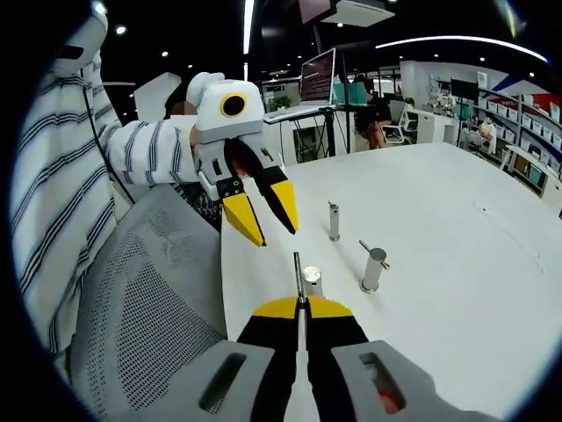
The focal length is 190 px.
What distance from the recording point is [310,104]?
0.734m

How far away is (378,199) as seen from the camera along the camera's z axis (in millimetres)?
384

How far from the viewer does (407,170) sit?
1.615 ft

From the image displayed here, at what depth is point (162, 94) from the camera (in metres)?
2.555

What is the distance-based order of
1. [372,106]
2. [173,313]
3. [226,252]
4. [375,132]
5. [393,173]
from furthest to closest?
[375,132] > [372,106] > [393,173] > [226,252] > [173,313]

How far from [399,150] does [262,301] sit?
29.12 inches

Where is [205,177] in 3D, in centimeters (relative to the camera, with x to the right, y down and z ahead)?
(-8.4, -3.6, 16.1)

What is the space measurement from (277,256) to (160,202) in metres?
0.223

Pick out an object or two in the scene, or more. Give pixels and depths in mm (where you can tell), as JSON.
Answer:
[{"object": "upright metal pin", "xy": [375, 266], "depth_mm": 184}, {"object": "thin cotter pin", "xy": [299, 268]}, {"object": "grey mesh chair", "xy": [148, 316]}]

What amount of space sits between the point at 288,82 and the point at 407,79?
3505 millimetres

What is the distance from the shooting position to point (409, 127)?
266.2 centimetres

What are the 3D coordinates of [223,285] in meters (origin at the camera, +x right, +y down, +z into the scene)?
(-0.107, 0.108, 0.256)

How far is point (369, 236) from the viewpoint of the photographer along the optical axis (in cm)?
29.8

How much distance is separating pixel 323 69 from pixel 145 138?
0.678 m

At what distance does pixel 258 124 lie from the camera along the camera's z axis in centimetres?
19.1

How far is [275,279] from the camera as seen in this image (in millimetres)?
257

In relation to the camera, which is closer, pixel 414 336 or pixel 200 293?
pixel 414 336

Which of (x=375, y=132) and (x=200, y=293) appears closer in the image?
(x=200, y=293)
